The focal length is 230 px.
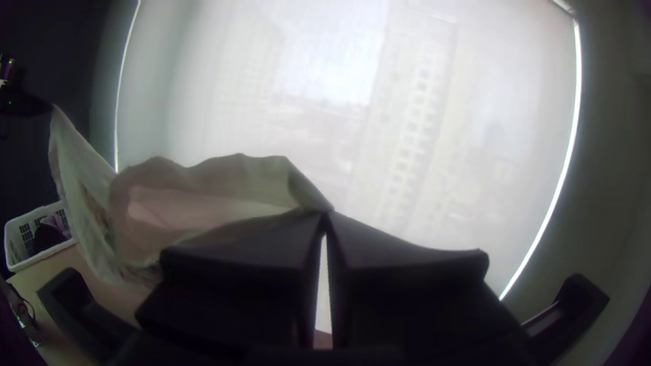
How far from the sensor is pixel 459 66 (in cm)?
29.8

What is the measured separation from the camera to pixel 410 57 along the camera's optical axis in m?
0.308

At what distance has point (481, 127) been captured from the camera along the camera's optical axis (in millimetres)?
305

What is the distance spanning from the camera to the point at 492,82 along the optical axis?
291 mm

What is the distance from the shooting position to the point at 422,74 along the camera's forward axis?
1.016ft

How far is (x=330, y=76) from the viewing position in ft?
1.086

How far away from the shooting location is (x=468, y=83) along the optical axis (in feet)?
0.982

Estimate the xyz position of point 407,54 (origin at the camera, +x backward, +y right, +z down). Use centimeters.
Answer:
(-30.8, 12.0, -15.0)

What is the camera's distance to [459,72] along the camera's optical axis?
0.982 ft

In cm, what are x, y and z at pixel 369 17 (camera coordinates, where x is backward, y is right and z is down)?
(-30.8, 6.7, -21.2)

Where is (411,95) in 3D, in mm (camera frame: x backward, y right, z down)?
(-317, 125, -88)

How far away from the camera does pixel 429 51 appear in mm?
302
